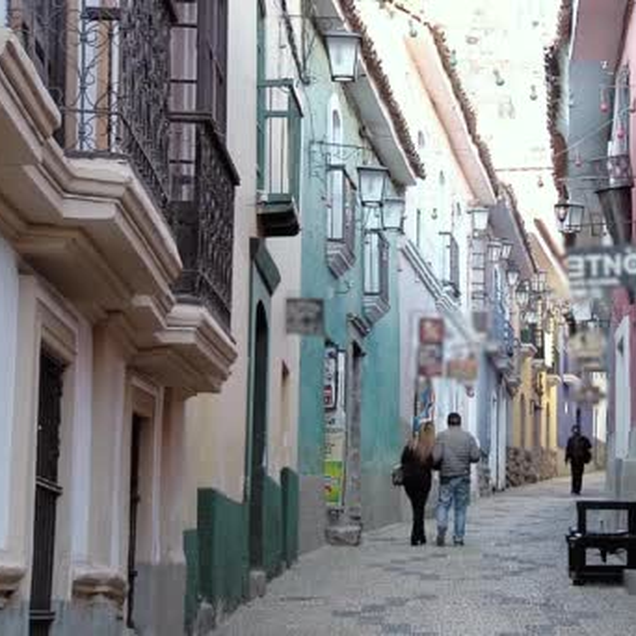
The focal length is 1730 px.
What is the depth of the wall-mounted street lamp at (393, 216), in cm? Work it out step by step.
Endpoints: (393, 198), (393, 231)
Physical size ~ 31.1 cm
Size in pixels = 231 - 198 = 33 px
Depth = focal length * physical size / size in pixels = 1730 * 31.1 / 33 = 1630.4 cm
